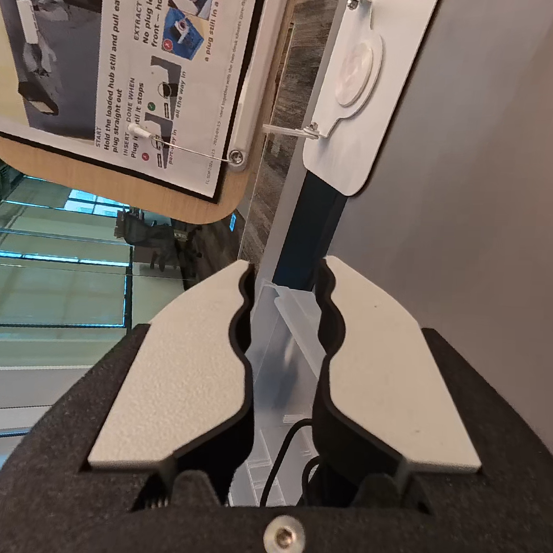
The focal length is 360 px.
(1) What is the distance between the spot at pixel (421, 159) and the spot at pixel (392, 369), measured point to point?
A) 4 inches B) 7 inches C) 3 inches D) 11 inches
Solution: D) 11 inches
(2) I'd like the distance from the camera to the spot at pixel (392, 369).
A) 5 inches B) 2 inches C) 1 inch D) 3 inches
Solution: D) 3 inches
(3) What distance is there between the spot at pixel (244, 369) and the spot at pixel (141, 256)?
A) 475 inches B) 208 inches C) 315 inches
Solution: B) 208 inches
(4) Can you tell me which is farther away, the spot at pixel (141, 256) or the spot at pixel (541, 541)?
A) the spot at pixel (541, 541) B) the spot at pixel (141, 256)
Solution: B) the spot at pixel (141, 256)
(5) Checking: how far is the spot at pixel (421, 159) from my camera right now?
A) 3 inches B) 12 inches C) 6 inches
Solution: B) 12 inches
